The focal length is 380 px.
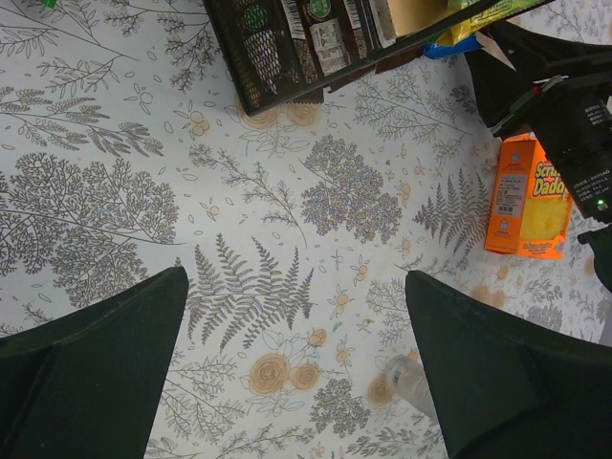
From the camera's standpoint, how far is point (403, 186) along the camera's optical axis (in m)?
0.388

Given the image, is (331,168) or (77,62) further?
(331,168)

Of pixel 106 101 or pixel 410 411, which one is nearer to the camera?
pixel 106 101

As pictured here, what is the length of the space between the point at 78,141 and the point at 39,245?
7.4 cm

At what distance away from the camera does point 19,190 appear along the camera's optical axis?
237 millimetres

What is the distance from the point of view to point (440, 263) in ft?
1.414

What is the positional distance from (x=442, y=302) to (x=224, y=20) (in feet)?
0.829

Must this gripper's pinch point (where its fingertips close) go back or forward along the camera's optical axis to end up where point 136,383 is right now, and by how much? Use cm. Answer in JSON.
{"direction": "back", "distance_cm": 4.3}

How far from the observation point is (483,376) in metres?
0.088

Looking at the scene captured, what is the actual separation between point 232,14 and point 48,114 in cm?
14.1

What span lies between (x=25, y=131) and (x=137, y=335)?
0.663ft

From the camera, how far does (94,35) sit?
0.243 metres

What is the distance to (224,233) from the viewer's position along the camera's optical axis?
1.000 feet

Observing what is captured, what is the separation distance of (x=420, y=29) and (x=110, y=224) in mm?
228

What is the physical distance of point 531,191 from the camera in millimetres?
426

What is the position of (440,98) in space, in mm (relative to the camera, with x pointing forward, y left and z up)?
(395, -150, 143)

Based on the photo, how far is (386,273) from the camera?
1.292 feet

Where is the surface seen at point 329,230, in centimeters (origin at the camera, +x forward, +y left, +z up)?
(35.3, -2.9, 0.2)

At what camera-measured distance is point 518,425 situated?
0.241 ft

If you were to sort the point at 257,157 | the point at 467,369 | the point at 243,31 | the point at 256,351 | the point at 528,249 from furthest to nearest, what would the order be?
the point at 528,249
the point at 256,351
the point at 257,157
the point at 243,31
the point at 467,369

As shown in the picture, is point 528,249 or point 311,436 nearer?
point 311,436

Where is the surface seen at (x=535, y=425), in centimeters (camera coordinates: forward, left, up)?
(6.9, -4.4, -3.6)

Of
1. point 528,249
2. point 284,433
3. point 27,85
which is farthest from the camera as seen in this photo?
point 528,249

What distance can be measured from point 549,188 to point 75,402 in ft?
1.674

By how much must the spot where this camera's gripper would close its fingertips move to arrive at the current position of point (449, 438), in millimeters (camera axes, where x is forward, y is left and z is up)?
(-43, -45, -41)

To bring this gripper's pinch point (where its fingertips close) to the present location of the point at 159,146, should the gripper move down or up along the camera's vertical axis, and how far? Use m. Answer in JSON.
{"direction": "up", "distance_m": 0.081}

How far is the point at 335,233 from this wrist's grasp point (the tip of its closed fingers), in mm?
211
